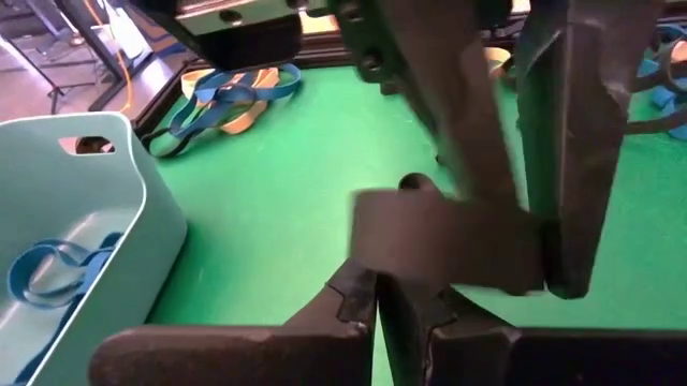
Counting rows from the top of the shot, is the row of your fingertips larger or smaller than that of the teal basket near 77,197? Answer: larger
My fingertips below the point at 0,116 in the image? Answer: yes
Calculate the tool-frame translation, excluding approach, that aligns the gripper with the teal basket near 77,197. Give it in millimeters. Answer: left 289 mm, then down 68 mm
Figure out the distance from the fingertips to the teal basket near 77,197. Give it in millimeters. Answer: 379 mm
